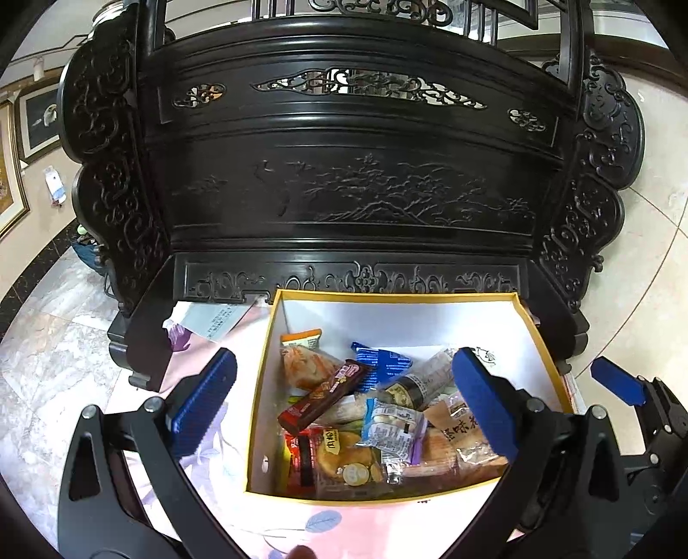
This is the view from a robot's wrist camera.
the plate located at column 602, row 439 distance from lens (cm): not visible
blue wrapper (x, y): column 384, row 365
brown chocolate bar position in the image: column 326, row 395
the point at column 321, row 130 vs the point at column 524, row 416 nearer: point at column 524, row 416
